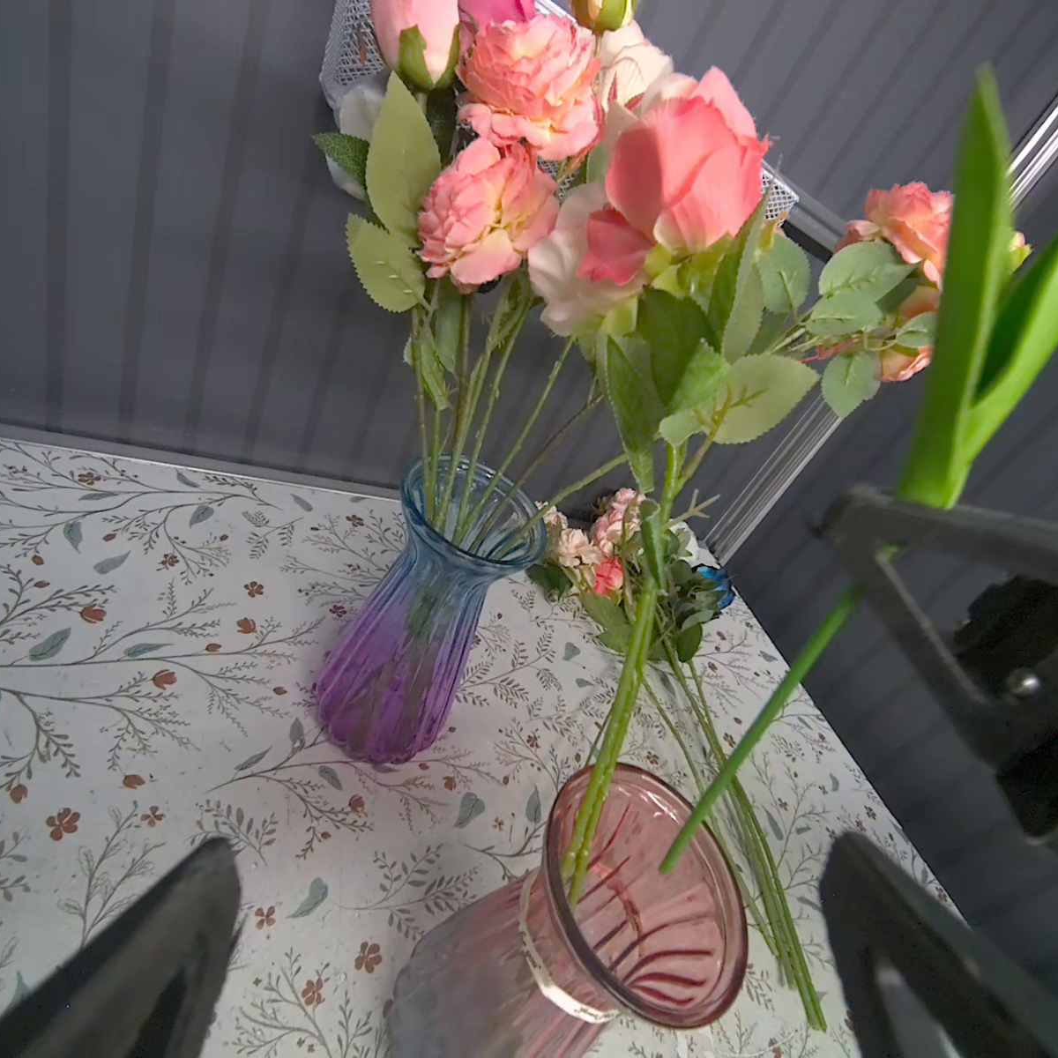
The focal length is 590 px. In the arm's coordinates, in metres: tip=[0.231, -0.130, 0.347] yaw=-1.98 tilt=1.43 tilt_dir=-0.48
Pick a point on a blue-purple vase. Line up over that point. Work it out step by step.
Blue-purple vase: pixel (407, 642)
Where the gripper would land: below the picture
Offset right in the picture ≈ 0.012 m
Offset up in the picture ≈ 0.236 m
Picture right, in the arm's axes = (cos(yaw), sin(yaw)) = (cos(-1.98), sin(-1.98)) = (-0.398, -0.917)
Picture up, in the arm's axes = (-sin(yaw), cos(yaw)) = (0.917, -0.398)
Move = offset right × picture right + offset up × picture up = 0.012 × (-0.398, -0.917) + 0.236 × (0.917, -0.398) = (0.212, -0.105) m
Goal = tip + move = (0.231, -0.130) + (0.212, -0.105) = (0.443, -0.235) m
Length of the move = √(0.212² + (-0.105)²) = 0.237 m
Lined up before moving (within 0.02 m)? 0.237 ≥ 0.02, so no
